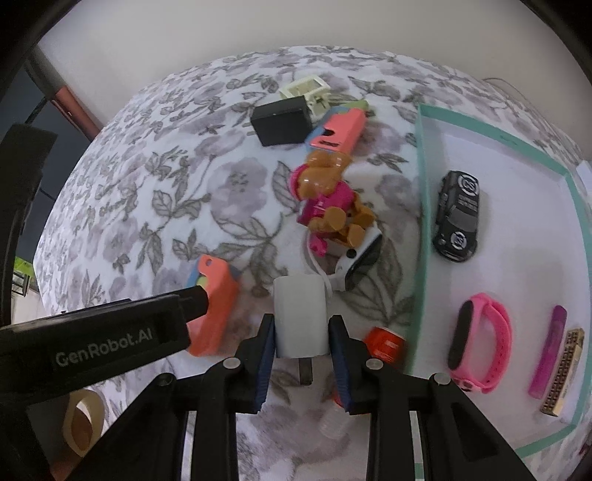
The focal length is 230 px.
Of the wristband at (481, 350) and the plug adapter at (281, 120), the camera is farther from the plug adapter.
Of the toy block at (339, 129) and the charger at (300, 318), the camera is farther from the toy block.
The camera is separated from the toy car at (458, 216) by 5 in.
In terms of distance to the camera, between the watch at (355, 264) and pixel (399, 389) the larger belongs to the watch at (355, 264).
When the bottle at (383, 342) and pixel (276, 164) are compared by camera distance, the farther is pixel (276, 164).
